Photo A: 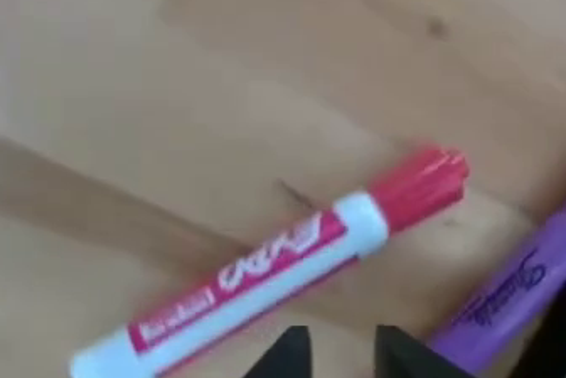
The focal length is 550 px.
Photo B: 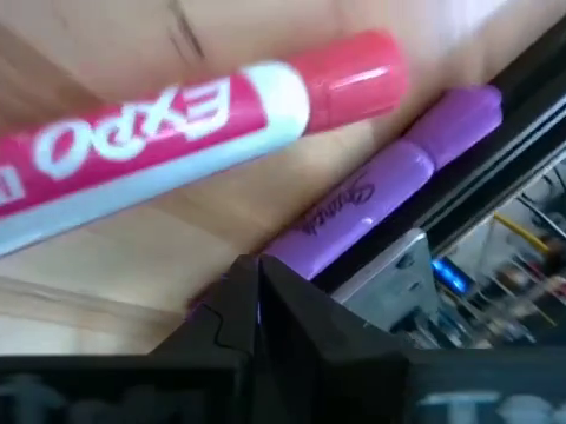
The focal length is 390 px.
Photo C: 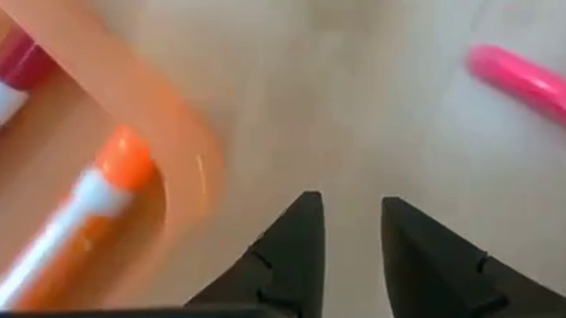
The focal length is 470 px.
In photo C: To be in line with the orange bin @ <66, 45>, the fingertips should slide 9.8 cm to the left.
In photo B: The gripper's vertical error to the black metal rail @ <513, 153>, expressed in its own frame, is 2.8 cm up.
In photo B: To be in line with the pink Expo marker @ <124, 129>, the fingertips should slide 2.6 cm to the left.
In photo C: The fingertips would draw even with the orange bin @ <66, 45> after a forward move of 6.7 cm.
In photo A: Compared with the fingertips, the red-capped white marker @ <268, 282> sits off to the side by 1.9 cm to the left.
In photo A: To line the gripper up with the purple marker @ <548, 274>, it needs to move 5.9 cm to the right.
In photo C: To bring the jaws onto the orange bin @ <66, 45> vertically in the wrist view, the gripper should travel 2.9 cm up.
